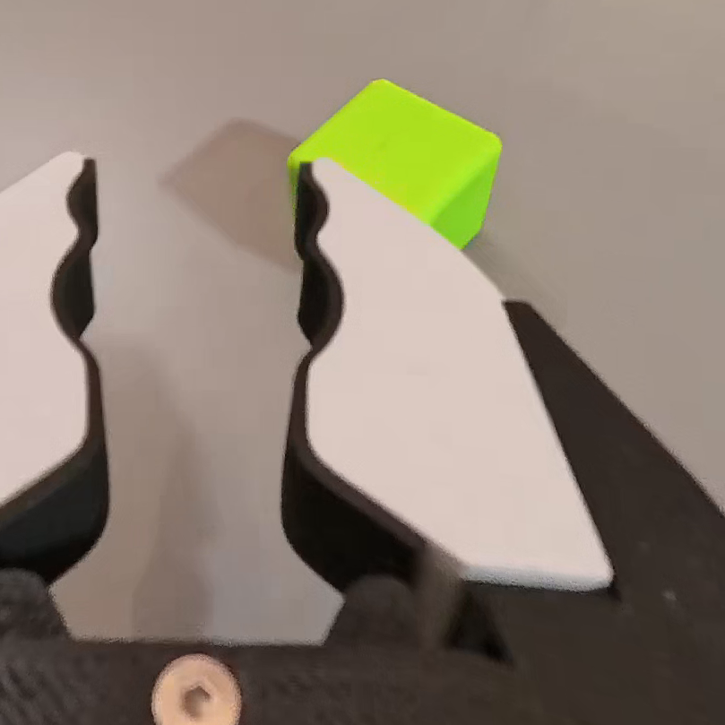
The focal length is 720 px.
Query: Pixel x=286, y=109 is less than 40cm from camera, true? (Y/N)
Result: Y
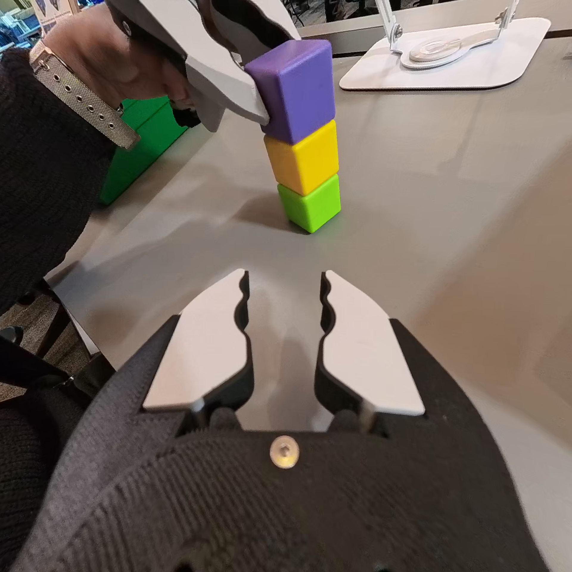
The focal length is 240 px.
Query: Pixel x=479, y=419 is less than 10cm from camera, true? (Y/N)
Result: Y
